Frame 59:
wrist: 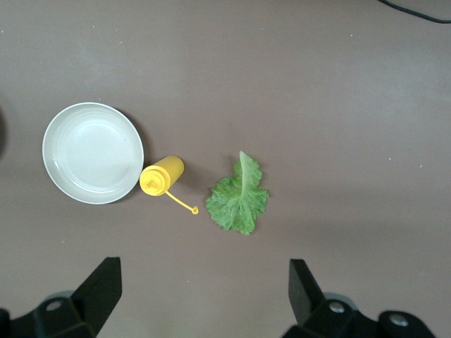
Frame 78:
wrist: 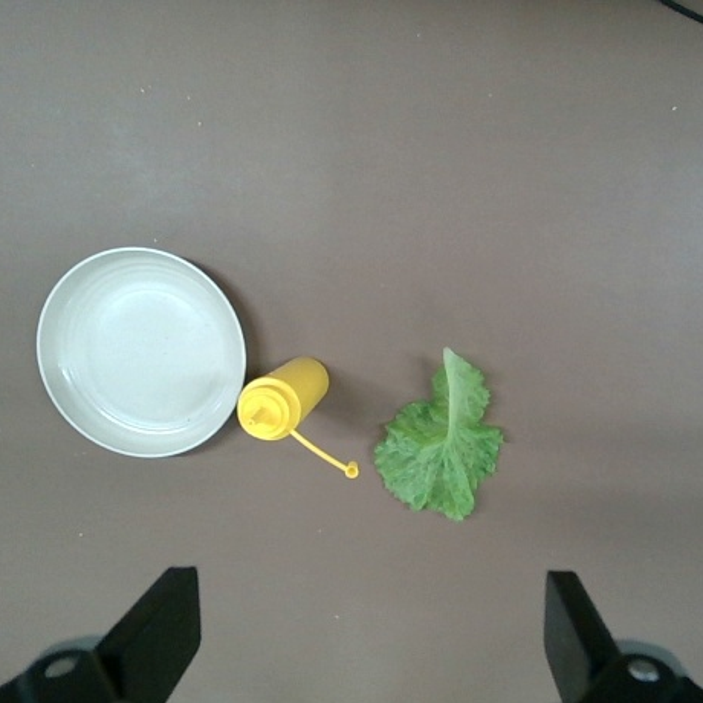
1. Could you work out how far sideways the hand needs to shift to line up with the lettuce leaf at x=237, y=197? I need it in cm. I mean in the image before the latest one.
right by 3.6 cm
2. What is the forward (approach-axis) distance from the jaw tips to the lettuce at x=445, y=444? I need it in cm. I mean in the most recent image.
about 39.0 cm
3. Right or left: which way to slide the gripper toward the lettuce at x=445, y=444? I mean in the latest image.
right
